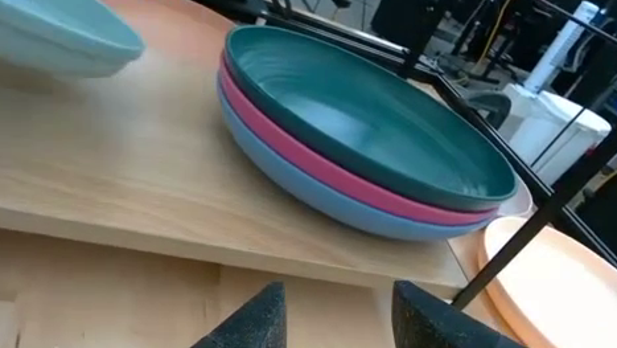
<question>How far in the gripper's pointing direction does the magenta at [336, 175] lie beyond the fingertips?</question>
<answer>~9.5 cm</answer>
